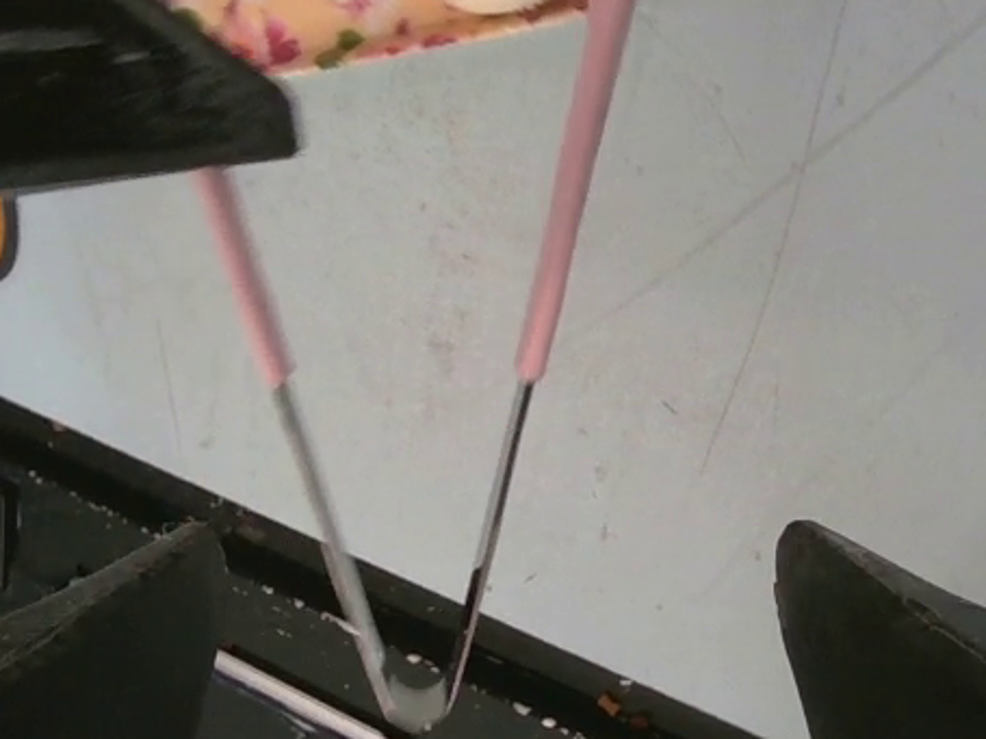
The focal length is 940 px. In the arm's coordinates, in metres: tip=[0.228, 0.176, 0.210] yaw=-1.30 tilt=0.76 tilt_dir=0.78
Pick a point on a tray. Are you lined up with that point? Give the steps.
Tray: pixel (310, 9)
Going straight down, the gripper lands at: (743, 346)
Error right in the image ≈ -0.170 m
Error up in the image ≈ 0.124 m
Image right, in the arm's axes = (cos(yaw), sin(yaw)) = (cos(-1.30), sin(-1.30)) = (0.267, -0.964)
Image up, in the arm's axes = (-sin(yaw), cos(yaw)) = (0.964, 0.267)
Move = error right × image right + error up × image up = -0.170 × (0.267, -0.964) + 0.124 × (0.964, 0.267) = (0.074, 0.197) m
Target = tip + move = (0.228, 0.176) + (0.074, 0.197) = (0.302, 0.373) m
Distance to move = √(0.074² + 0.197²) = 0.210 m
Lined up (within 0.02 m)? 0.210 ≥ 0.02, so no
